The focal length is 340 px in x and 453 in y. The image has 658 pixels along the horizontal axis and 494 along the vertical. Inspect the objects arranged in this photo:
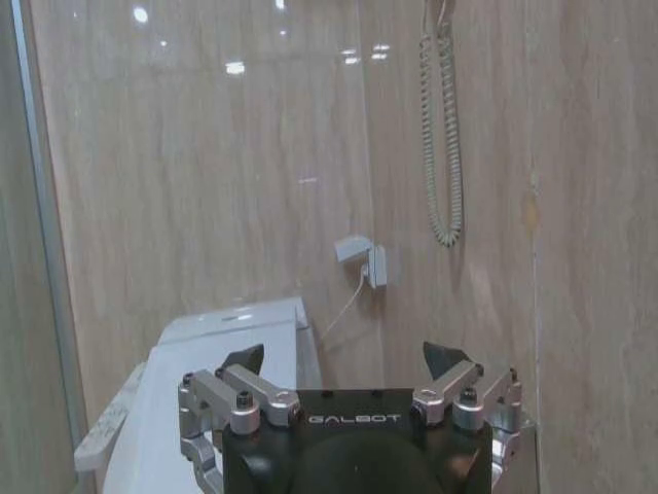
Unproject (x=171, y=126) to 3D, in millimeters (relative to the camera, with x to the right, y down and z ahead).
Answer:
(-507, -298, 1013)

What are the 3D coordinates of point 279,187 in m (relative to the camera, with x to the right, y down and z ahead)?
(-0.178, -0.159, 1.056)

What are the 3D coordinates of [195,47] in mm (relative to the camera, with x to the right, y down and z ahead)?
(-428, -476, 1006)

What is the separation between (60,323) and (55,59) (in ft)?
1.98

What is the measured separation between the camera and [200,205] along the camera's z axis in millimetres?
1036

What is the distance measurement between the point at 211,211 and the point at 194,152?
14.5 cm

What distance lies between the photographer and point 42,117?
97.6 cm

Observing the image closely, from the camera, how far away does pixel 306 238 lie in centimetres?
107.4

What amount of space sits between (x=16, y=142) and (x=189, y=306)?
596mm

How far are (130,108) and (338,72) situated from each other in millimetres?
652

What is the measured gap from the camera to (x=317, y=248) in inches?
42.54

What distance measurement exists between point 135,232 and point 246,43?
56.0cm

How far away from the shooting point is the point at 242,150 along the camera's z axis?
3.408ft

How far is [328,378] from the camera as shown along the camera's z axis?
3.682ft

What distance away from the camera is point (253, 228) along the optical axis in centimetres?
105.6

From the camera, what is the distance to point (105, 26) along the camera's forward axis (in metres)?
0.98

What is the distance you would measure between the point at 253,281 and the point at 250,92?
447mm

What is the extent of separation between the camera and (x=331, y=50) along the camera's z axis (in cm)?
104.1
